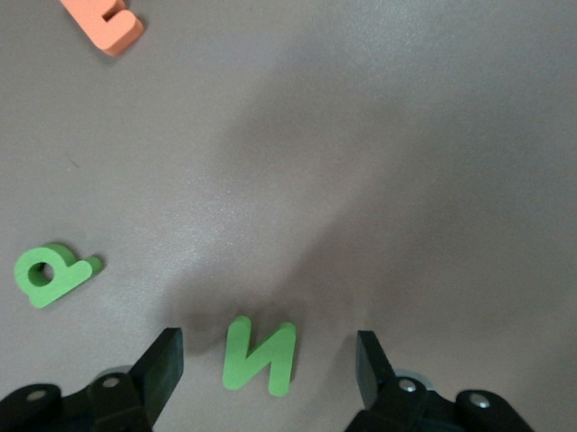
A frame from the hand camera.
Holding the orange letter located at 111,26 still, which way must the gripper be shifted, right or left as the camera sees it, to end up at the orange letter located at 111,26?
left
Suppose the robot wants the orange letter located at 111,26 dead centre in its view. Should it rotate the camera left or right?
left
Cropping slivers off the image's lower edge, which object is lost sooner, the orange letter located at 111,26 or the green letter located at 275,350?
the green letter
